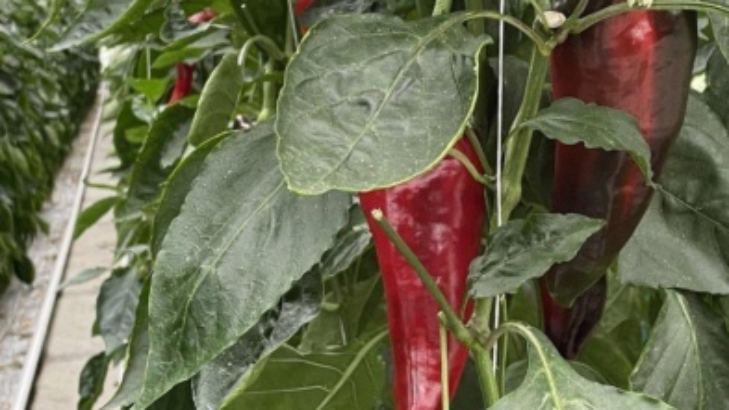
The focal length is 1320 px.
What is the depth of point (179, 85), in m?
1.649
